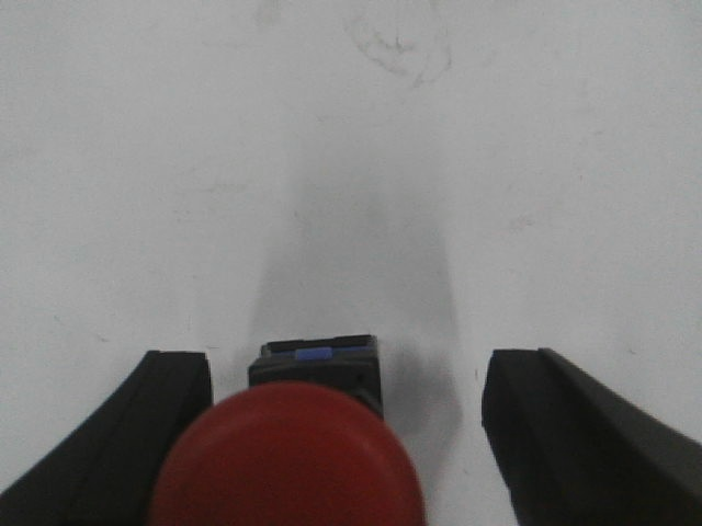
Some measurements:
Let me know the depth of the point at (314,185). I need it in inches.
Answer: 5.9in
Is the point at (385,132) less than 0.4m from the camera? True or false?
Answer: true
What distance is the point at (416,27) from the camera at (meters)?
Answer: 0.151m
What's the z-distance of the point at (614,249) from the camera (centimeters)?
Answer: 15.1cm
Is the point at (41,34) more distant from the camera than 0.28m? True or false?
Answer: false
